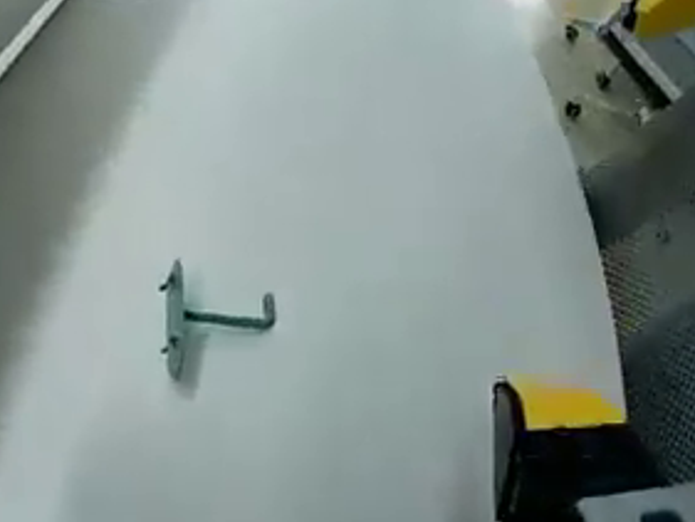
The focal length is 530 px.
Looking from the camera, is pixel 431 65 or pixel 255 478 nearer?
pixel 255 478

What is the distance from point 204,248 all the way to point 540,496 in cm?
17.8

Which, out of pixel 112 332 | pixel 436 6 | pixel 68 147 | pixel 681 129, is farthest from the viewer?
pixel 436 6

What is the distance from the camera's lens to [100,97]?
25.1 centimetres

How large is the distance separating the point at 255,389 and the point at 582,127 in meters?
1.677

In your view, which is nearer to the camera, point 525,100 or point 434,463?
point 434,463

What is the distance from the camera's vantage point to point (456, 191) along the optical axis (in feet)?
0.887

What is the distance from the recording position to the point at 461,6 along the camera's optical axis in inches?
15.32

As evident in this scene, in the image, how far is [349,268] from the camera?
23.1 cm

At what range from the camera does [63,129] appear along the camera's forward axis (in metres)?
0.234

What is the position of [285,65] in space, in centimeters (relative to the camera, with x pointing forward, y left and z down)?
(29.7, 3.5, -11.6)

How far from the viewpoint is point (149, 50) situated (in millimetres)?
281

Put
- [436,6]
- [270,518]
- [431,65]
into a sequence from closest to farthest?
[270,518] → [431,65] → [436,6]

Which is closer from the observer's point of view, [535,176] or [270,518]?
[270,518]

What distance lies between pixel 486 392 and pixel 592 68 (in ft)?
6.672

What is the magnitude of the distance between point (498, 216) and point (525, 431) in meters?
0.188

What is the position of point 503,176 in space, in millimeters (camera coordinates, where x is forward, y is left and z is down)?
(285, -89, -44)

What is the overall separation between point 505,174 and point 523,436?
0.715 feet

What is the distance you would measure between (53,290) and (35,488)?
8.3cm

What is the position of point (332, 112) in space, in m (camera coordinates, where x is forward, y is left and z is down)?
(0.283, 0.007, -0.082)

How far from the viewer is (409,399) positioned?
20.4 centimetres

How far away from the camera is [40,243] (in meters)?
0.199

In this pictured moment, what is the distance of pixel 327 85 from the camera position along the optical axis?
0.970 feet
